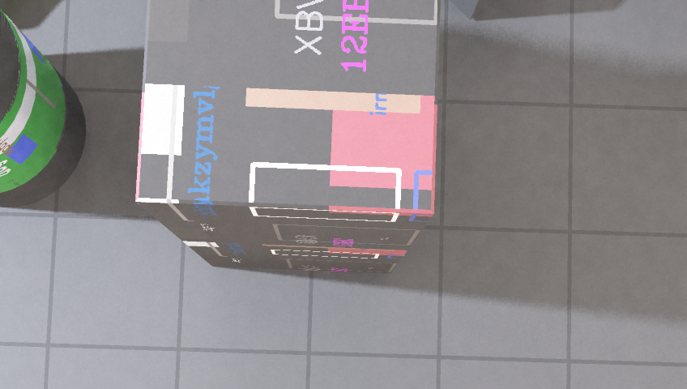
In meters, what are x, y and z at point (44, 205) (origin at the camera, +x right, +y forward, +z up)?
(-0.117, 0.522, -0.004)

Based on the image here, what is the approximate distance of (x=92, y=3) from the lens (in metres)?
0.532

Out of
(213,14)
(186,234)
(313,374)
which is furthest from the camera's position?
(313,374)

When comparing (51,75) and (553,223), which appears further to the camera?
(553,223)

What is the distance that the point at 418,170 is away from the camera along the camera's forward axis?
31.1 centimetres

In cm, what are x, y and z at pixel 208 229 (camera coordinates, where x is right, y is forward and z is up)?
(-3.8, 37.1, -1.0)

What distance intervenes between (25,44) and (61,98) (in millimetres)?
50

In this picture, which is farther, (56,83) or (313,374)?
(313,374)

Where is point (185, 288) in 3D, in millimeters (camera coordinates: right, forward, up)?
(-61, 519, -36)

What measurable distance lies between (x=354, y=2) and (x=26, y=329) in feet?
0.838

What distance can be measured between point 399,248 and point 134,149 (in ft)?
0.522

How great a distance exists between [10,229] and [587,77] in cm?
23.6

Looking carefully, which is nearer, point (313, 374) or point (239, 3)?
point (239, 3)

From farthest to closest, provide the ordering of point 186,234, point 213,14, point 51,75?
point 51,75 → point 186,234 → point 213,14

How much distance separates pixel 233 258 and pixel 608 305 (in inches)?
5.97

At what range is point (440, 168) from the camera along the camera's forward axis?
20.70 inches

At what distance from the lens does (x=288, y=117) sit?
31.2 centimetres

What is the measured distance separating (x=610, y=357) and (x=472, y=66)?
127 mm

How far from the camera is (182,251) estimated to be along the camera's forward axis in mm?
520

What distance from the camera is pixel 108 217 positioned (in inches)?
20.54

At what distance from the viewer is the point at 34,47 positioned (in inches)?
17.97

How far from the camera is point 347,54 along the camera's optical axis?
0.314 meters

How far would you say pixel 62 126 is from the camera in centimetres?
48.2
